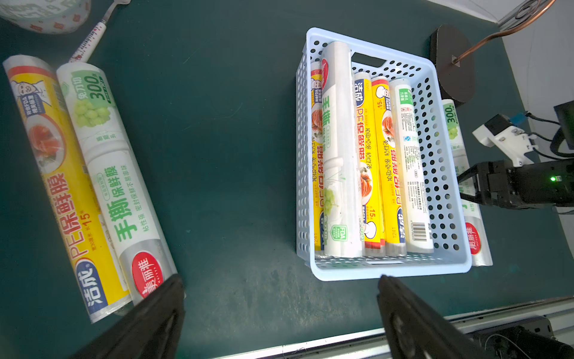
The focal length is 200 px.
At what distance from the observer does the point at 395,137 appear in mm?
370

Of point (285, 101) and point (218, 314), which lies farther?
point (285, 101)

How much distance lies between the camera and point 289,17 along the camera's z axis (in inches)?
16.06

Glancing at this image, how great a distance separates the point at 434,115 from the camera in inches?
13.96

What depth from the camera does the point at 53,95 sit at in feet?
0.80

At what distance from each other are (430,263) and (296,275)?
187 millimetres

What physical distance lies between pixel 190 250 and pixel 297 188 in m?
0.17

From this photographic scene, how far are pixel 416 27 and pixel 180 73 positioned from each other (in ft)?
1.89

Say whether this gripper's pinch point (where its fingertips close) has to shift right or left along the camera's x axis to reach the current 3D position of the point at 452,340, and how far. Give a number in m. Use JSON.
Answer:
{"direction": "right", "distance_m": 0.050}

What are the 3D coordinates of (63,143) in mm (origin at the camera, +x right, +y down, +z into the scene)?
(-255, -35, 230)

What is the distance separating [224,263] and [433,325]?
0.864 feet

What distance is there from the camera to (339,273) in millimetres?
235

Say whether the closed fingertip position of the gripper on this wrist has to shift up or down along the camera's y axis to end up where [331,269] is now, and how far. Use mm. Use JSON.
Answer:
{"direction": "down", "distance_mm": 53}

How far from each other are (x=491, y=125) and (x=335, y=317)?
39.5 cm

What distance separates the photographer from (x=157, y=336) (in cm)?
8.0

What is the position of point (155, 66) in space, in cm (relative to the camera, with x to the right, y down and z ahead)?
(-20.2, -16.0, 31.4)

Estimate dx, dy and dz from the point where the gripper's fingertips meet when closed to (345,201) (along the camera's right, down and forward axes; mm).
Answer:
(77, -21, 161)

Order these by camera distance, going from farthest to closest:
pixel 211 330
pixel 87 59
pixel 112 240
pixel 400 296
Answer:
1. pixel 87 59
2. pixel 211 330
3. pixel 112 240
4. pixel 400 296

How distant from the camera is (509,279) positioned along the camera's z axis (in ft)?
1.35

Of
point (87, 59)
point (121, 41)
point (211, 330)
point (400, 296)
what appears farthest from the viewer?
point (121, 41)

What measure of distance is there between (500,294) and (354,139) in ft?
1.45

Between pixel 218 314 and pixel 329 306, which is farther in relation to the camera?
pixel 329 306

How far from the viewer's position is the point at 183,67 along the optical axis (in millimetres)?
326

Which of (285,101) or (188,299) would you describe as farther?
(285,101)

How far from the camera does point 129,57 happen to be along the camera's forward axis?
306 mm

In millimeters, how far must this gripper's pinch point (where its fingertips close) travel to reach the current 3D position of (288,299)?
232

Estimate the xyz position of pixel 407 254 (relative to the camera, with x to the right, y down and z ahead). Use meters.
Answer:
(0.202, 0.121, 0.330)
